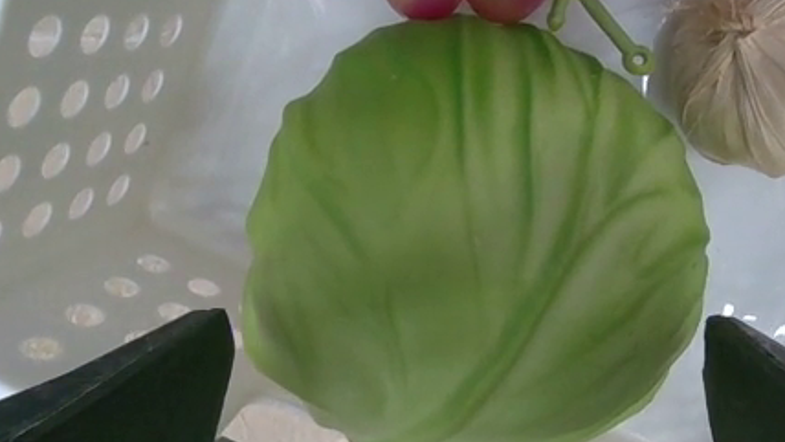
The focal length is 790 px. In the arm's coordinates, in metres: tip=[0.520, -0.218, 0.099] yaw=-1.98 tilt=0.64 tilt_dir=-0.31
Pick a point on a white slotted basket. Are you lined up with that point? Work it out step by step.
White slotted basket: at (46, 120)
Where the gripper would land if it went straight down: (464, 326)
Gap right in the image ≈ -0.088 m
Gap up in the image ≈ 0.037 m
Image right, in the arm's axes = (cos(yaw), sin(yaw)) = (cos(-1.98), sin(-1.98)) = (-0.398, -0.917)
Image up, in the arm's axes = (-sin(yaw), cos(yaw)) = (0.917, -0.398)
Move = gap right × image right + gap up × image up = -0.088 × (-0.398, -0.917) + 0.037 × (0.917, -0.398) = (0.069, 0.066) m
Goal = tip + move = (0.520, -0.218) + (0.069, 0.066) = (0.589, -0.152) m
Distance to move = √(0.069² + 0.066²) = 0.095 m
Lined up (within 0.02 m)? 0.095 ≥ 0.02, so no
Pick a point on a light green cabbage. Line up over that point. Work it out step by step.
Light green cabbage: at (479, 257)
Where the gripper would land if it went straight down: (464, 326)
Gap right in the image ≈ 0.004 m
Gap up in the image ≈ 0.016 m
Image right, in the arm's axes = (cos(yaw), sin(yaw)) = (cos(-1.98), sin(-1.98)) = (-0.398, -0.917)
Image up, in the arm's axes = (-sin(yaw), cos(yaw)) = (0.917, -0.398)
Move = gap right × image right + gap up × image up = 0.004 × (-0.398, -0.917) + 0.016 × (0.917, -0.398) = (0.013, -0.010) m
Goal = tip + move = (0.520, -0.218) + (0.013, -0.010) = (0.533, -0.228) m
Distance to move = √(0.013² + (-0.010)²) = 0.016 m
Lined up to begin with (within 0.02 m)? 0.016 < 0.02, so yes
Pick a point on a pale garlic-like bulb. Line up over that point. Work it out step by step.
Pale garlic-like bulb: at (773, 65)
Where the gripper would land if it went straight down: (464, 326)
Gap right in the image ≈ 0.062 m
Gap up in the image ≈ 0.048 m
Image right, in the arm's axes = (cos(yaw), sin(yaw)) = (cos(-1.98), sin(-1.98)) = (-0.398, -0.917)
Image up, in the arm's axes = (-sin(yaw), cos(yaw)) = (0.917, -0.398)
Move = gap right × image right + gap up × image up = 0.062 × (-0.398, -0.917) + 0.048 × (0.917, -0.398) = (0.019, -0.076) m
Goal = tip + move = (0.520, -0.218) + (0.019, -0.076) = (0.539, -0.294) m
Distance to move = √(0.019² + (-0.076)²) = 0.078 m
Lined up to begin with (within 0.02 m)? 0.078 ≥ 0.02, so no
